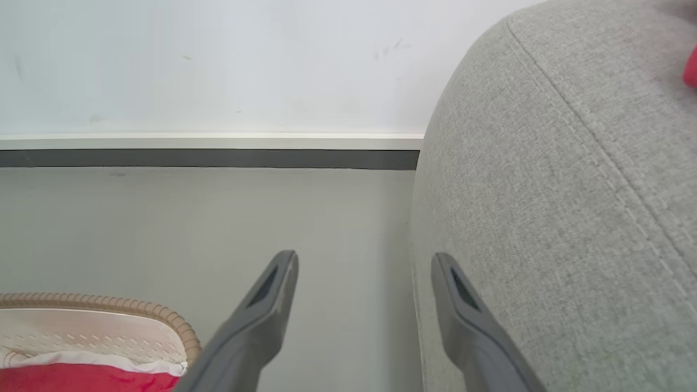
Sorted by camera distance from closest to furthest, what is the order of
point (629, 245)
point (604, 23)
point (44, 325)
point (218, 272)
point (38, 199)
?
point (629, 245)
point (604, 23)
point (44, 325)
point (218, 272)
point (38, 199)

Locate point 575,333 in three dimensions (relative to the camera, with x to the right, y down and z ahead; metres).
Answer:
(0.069, 0.041, 0.093)

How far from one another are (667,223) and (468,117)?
5.06 inches

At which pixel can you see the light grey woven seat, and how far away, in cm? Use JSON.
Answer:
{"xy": [584, 207], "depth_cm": 11.2}

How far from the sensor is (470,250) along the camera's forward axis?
0.16 m

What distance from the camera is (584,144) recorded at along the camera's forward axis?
4.96 inches

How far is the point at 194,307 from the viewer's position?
433mm

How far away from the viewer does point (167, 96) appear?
0.57 metres

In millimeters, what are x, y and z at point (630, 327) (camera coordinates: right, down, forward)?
(77, 35, 82)

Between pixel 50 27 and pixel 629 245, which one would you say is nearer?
pixel 629 245

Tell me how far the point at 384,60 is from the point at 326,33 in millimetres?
87

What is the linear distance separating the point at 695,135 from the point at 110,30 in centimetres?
63.7

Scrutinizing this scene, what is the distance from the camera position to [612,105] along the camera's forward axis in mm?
129

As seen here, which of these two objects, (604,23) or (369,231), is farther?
(369,231)

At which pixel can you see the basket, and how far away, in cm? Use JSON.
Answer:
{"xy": [64, 304], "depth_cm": 27.4}

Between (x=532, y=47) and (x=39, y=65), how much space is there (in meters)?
0.69

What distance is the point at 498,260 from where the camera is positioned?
137 millimetres

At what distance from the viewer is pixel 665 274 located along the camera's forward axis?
83 mm

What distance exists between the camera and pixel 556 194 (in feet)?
0.41
